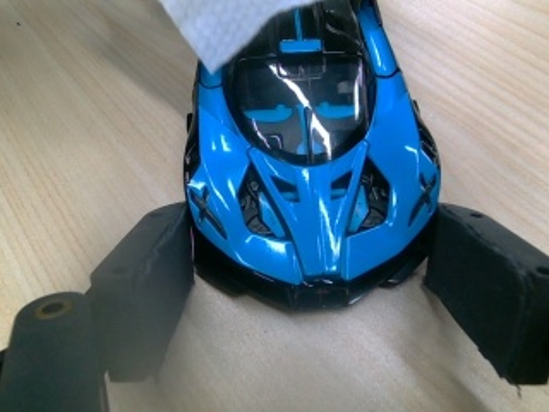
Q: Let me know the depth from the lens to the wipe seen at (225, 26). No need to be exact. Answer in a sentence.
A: The depth is 0.11 m.
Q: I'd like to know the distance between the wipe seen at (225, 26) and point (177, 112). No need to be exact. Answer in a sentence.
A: It's about 0.04 m.
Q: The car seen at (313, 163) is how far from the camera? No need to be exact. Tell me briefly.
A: Roughly 0.10 m.
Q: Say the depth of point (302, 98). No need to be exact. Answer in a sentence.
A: Its depth is about 0.09 m.
